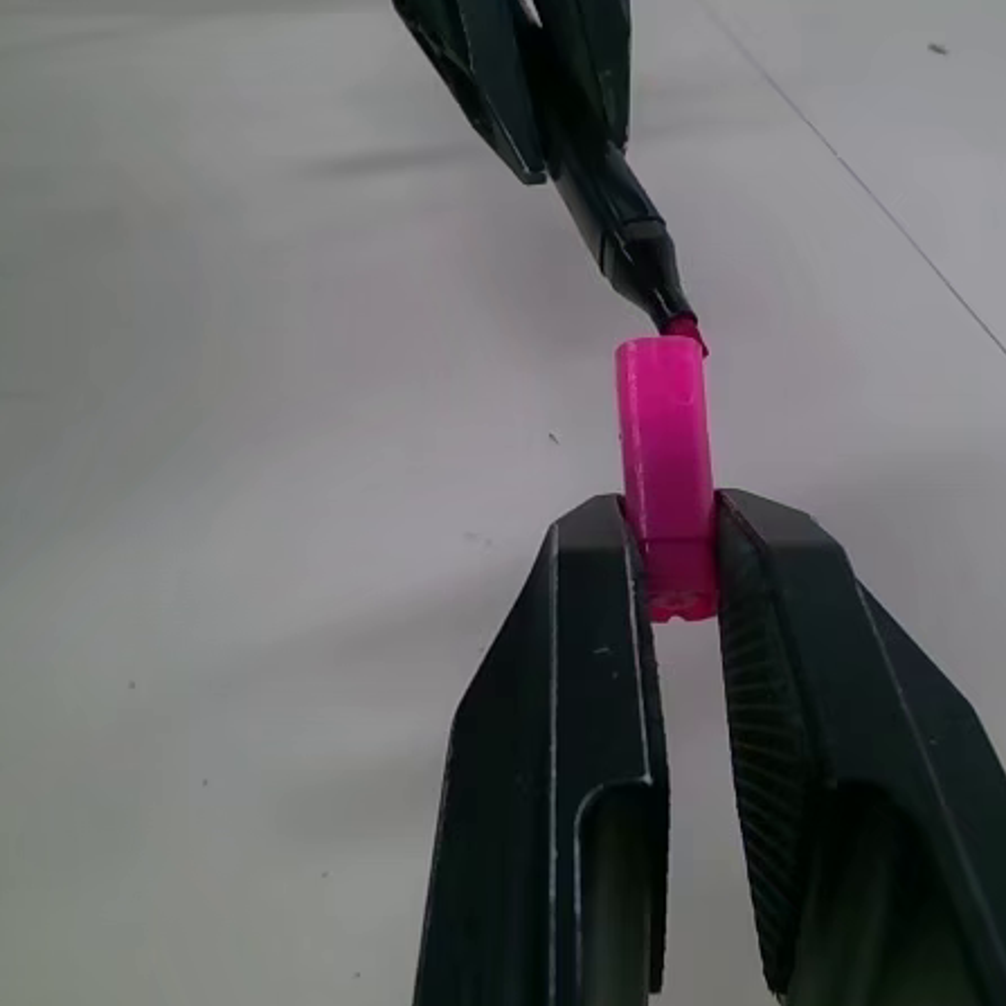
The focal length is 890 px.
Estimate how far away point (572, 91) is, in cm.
14.9
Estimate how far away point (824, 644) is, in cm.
6.7
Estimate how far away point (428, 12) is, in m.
0.143
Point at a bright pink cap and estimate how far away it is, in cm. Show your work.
Position in the image: (660, 453)
Endpoints: (656, 338), (680, 616)
Size in the image = sqrt((680 - 656)^2 + (616 - 338)^2) = 279 px
Real size ≈ 3.2 cm
Distance = focal length * real size / size in the image = 890 * 3.2 / 279 = 10.2 cm
